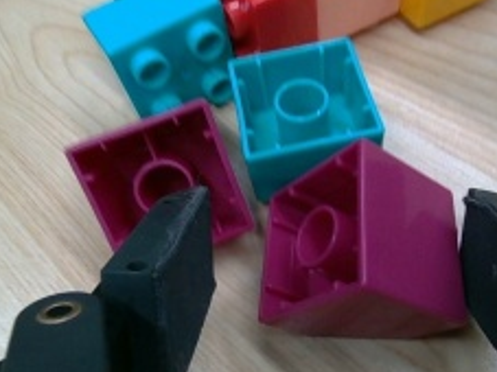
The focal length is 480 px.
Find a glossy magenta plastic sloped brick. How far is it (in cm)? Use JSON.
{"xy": [360, 272], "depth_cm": 8.2}
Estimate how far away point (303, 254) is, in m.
0.098
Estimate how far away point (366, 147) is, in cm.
9.3
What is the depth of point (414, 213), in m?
0.089
